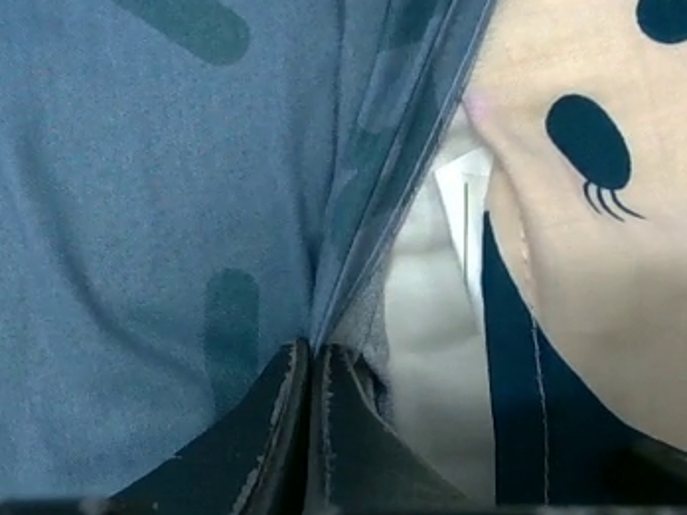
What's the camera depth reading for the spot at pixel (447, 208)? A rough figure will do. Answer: 15 cm.
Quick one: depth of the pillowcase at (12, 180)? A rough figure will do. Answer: 15 cm.
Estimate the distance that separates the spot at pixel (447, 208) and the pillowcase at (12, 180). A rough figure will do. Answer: 8 cm.
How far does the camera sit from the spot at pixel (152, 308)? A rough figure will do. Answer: 15 cm.
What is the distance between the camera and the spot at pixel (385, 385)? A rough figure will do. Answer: 15 cm.
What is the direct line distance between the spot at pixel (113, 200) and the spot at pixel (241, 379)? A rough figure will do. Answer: 4 cm.
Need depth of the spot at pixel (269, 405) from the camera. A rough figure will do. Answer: 11 cm.
